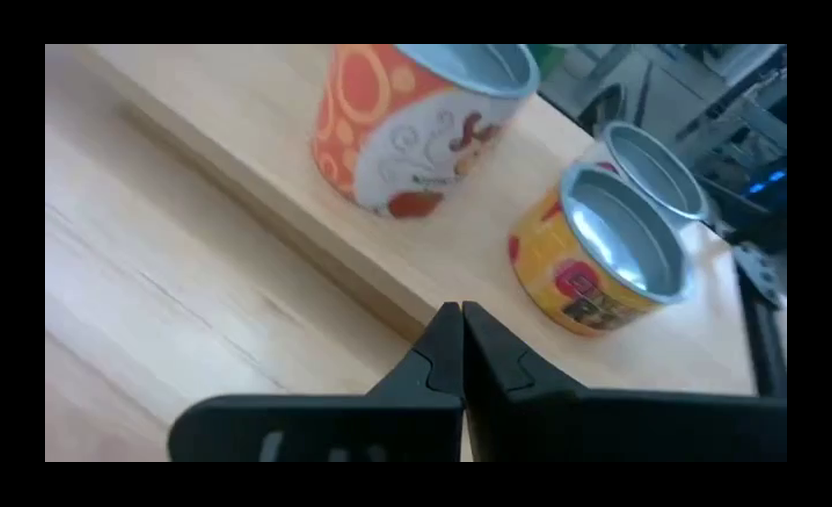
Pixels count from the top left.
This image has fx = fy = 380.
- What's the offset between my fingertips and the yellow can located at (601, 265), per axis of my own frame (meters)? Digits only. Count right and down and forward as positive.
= (0.052, -0.007, 0.023)
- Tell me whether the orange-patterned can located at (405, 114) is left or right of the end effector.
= left
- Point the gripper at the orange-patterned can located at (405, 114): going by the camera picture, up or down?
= up
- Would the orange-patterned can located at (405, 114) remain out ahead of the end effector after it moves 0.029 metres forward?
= no
